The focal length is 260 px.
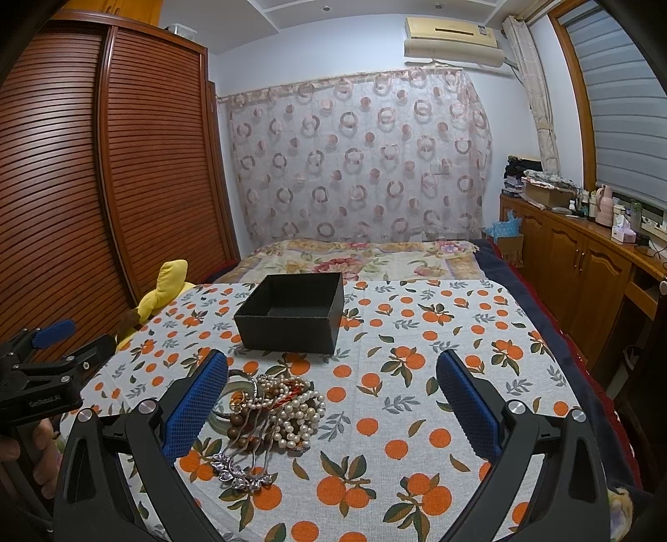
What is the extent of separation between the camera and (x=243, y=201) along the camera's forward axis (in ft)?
7.534

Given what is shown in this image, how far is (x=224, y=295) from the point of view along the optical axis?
505 millimetres

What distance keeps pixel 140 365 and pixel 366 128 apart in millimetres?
2167

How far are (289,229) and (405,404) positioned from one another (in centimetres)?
224.4

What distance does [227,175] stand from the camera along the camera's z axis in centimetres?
212.0

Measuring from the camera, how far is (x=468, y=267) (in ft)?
3.643

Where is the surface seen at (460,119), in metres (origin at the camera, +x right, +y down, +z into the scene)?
(1.067, -1.343, 1.628)

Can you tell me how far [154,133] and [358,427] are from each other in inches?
49.51

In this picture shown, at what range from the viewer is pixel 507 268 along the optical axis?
3.410ft

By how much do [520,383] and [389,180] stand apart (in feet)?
6.732

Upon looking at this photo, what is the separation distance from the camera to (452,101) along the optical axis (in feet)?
5.167

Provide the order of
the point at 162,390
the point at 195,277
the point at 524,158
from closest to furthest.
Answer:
1. the point at 162,390
2. the point at 195,277
3. the point at 524,158

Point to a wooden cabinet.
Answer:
(584, 267)

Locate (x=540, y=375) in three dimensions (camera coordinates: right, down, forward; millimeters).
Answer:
(250, 113, 215)

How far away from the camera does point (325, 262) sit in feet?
4.610

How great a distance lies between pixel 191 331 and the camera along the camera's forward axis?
0.391 meters

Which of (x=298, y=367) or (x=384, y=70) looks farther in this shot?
(x=384, y=70)

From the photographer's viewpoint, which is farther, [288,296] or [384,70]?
[384,70]

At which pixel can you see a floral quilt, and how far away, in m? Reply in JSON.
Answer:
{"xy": [354, 259], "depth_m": 1.381}
